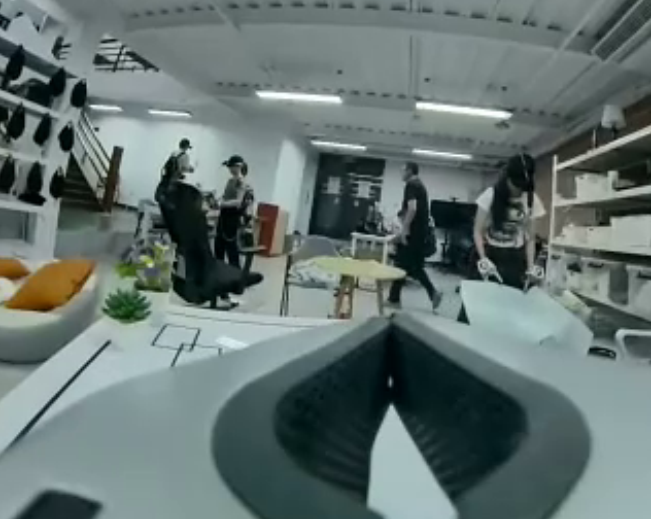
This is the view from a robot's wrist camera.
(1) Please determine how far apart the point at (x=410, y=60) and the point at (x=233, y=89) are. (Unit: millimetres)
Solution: about 2746 millimetres
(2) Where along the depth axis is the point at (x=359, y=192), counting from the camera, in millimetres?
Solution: about 4724 millimetres
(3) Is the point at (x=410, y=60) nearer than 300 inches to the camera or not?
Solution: yep
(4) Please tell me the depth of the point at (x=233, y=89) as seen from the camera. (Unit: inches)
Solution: about 166.0 inches
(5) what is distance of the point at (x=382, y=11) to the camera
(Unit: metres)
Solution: about 2.086 metres
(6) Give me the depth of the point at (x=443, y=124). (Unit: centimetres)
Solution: about 393.4 centimetres
